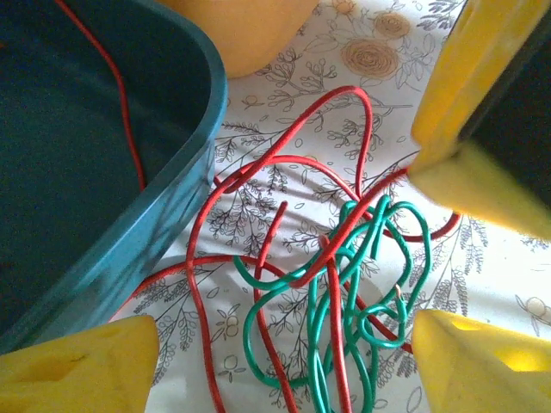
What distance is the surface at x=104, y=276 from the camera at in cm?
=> It's about 10.1 cm away.
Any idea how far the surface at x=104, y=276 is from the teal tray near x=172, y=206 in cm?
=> I'd say 3.2 cm.
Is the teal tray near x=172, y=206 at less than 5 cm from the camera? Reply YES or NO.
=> NO
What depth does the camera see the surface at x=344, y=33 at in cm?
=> I'd estimate 23.5 cm.
